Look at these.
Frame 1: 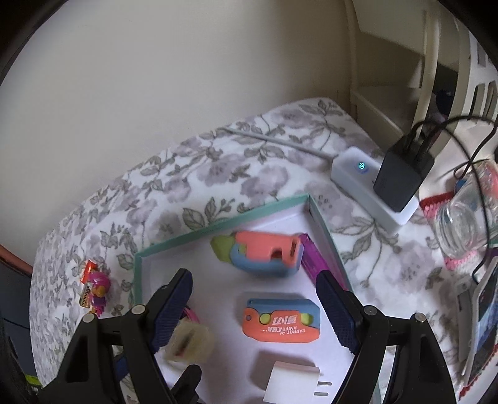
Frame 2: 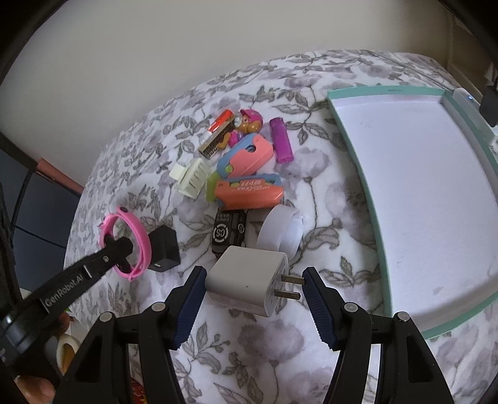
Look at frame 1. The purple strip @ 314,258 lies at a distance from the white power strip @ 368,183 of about 10 centimetres.
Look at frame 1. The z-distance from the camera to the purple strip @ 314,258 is 18 centimetres.
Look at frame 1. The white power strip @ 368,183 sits 18 centimetres from the camera.
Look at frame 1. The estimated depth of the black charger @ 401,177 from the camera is 12 centimetres.
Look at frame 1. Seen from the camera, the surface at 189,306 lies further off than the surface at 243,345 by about 3 centimetres.
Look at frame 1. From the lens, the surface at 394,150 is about 12 centimetres away.
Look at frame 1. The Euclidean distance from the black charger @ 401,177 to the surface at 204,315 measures 24 centimetres.
